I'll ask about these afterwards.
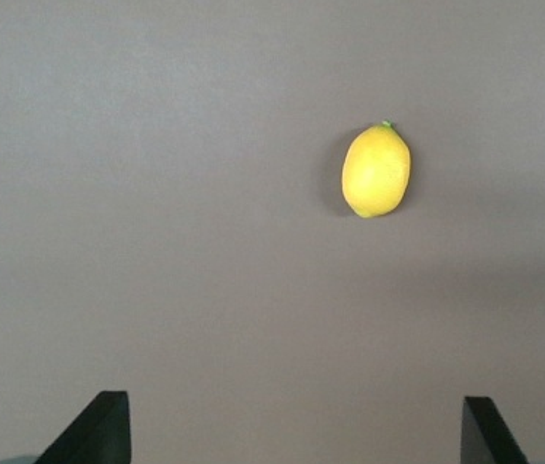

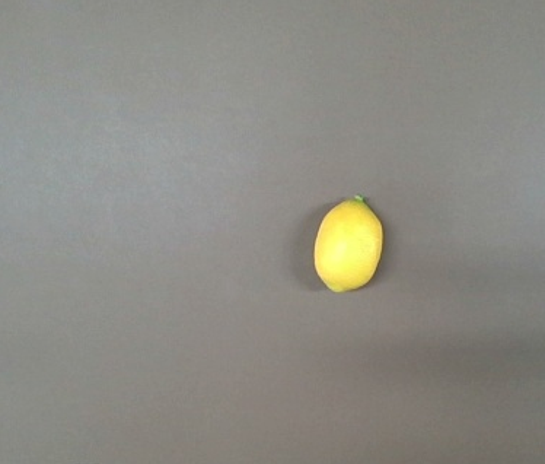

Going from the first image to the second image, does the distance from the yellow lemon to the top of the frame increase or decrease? increase
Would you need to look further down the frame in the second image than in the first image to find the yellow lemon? yes
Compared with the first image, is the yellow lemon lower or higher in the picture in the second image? lower
